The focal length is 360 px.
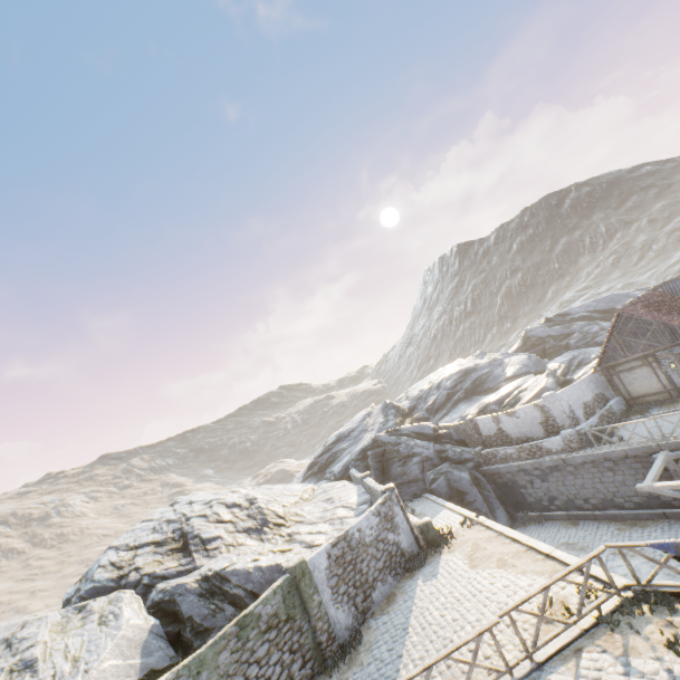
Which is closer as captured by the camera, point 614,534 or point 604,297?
point 614,534

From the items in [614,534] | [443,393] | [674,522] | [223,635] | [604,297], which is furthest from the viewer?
[604,297]

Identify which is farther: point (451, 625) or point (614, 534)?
point (614, 534)

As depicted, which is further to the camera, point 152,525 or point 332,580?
point 152,525

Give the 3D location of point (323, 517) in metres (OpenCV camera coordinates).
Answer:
(-0.98, 10.45, 21.10)

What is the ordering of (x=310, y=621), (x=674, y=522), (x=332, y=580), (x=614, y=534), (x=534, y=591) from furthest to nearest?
(x=614, y=534) > (x=674, y=522) > (x=332, y=580) > (x=310, y=621) > (x=534, y=591)

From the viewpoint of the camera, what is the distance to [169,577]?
16153 millimetres

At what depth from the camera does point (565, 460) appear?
1992 cm

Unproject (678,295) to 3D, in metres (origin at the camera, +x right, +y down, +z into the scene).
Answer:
(22.55, -2.93, 23.80)

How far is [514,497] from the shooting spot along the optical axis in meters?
22.9

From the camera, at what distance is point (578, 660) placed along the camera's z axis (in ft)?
27.1

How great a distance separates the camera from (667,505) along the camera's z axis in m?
16.6

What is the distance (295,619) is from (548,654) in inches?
296

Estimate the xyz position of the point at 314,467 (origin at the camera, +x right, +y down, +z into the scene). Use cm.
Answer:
(-262, 1311, 3679)

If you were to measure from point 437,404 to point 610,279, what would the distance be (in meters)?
64.4

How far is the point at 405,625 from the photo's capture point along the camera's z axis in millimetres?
12205

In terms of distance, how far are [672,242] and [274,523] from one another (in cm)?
8755

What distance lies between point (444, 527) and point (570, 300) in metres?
73.7

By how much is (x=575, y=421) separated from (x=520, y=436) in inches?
131

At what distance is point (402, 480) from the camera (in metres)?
25.8

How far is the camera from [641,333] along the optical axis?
67.8ft

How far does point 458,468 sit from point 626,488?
9.35 meters

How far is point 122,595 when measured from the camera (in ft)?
44.5
